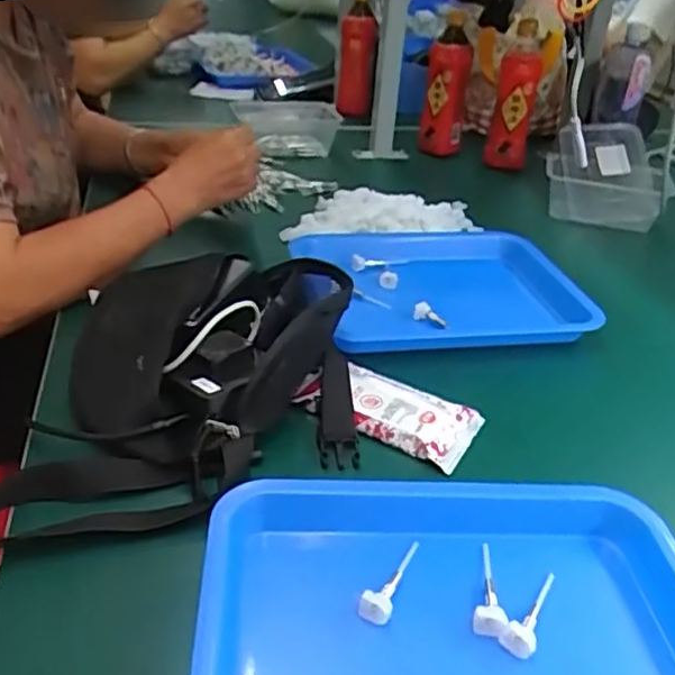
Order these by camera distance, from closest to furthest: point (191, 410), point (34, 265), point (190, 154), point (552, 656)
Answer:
point (552, 656), point (191, 410), point (34, 265), point (190, 154)

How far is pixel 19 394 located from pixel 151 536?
39.5 centimetres

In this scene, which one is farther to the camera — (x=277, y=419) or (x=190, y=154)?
(x=190, y=154)

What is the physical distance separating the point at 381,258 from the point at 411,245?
0.149ft

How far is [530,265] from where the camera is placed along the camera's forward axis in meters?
0.845

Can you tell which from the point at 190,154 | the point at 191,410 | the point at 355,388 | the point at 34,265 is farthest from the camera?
the point at 190,154

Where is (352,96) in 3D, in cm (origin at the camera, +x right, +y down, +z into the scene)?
(2.7, -44.3, 129.9)

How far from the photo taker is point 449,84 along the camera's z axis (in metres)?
1.135

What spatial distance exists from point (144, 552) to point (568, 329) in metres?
0.437

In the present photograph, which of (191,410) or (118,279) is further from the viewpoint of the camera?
(118,279)

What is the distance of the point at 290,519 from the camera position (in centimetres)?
44.9

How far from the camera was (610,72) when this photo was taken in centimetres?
114.0

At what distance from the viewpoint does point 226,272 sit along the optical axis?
619 millimetres

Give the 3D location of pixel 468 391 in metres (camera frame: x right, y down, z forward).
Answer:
(0.124, 0.051, 0.670)

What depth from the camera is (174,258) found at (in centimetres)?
68.6

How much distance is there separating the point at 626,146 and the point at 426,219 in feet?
1.224

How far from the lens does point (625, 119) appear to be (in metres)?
1.100

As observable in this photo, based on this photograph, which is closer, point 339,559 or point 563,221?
point 339,559

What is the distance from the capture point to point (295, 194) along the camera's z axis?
98.2cm

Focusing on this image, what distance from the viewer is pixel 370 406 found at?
56.1cm

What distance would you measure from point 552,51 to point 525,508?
987 mm

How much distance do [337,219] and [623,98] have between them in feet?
1.749

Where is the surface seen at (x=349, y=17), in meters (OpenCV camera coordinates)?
(0.024, -0.610, 1.349)
